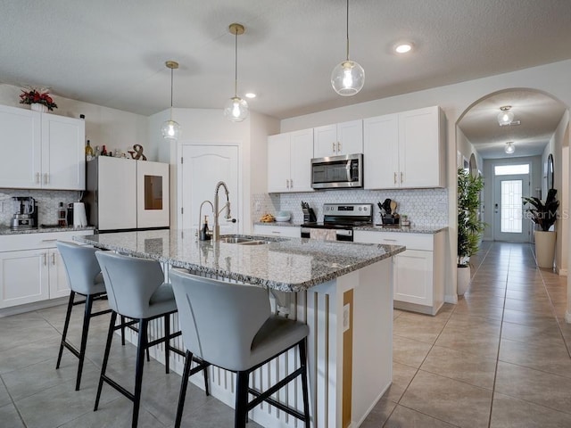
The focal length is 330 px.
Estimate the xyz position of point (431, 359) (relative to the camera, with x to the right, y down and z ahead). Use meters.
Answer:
(1.10, 1.10, 2.48)

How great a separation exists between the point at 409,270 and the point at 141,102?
400cm

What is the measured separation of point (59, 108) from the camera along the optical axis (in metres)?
4.20

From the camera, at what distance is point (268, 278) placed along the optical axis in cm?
123

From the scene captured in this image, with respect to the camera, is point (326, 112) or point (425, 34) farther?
point (326, 112)

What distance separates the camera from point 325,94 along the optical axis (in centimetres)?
412

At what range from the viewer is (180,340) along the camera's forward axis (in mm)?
2252

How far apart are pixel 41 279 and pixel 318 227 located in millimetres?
3188

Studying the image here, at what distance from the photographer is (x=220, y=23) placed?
2537mm

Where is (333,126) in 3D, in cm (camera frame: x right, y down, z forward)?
(63, -117, 438)

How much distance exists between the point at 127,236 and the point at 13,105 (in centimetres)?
259

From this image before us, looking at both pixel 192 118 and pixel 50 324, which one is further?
pixel 192 118

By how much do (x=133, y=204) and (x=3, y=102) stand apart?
1.77 metres

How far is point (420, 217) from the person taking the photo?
4.04 metres

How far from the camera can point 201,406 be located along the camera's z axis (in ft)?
6.29

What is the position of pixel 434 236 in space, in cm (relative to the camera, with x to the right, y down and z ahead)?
(153, 23, 338)

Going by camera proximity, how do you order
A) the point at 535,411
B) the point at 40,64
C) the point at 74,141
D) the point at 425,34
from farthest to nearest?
the point at 74,141 > the point at 40,64 > the point at 425,34 > the point at 535,411

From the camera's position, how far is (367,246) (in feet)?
6.80

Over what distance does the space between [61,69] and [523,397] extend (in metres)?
4.76

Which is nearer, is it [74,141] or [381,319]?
[381,319]

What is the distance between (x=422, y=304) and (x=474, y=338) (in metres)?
0.63

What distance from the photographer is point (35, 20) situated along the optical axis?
8.25ft

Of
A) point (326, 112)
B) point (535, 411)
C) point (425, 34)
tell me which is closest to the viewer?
point (535, 411)
